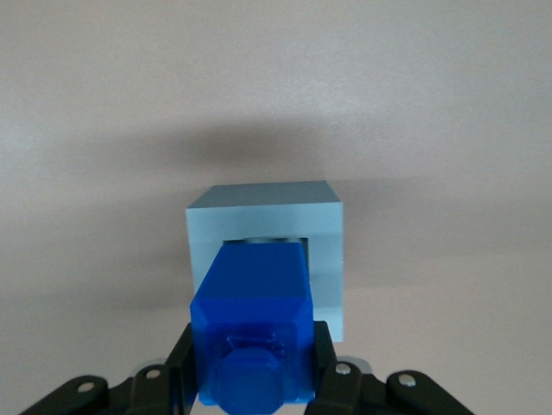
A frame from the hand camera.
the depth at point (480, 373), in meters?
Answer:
Depth: 0.314m.
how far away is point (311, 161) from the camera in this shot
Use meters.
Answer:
The camera is 0.278m from point (311, 161).
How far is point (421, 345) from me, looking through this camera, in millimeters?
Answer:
Close to 309mm.
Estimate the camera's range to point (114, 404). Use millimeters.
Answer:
100mm or so.
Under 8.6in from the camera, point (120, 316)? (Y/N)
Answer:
N.
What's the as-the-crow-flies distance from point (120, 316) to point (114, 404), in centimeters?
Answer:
My estimate is 22.8cm.
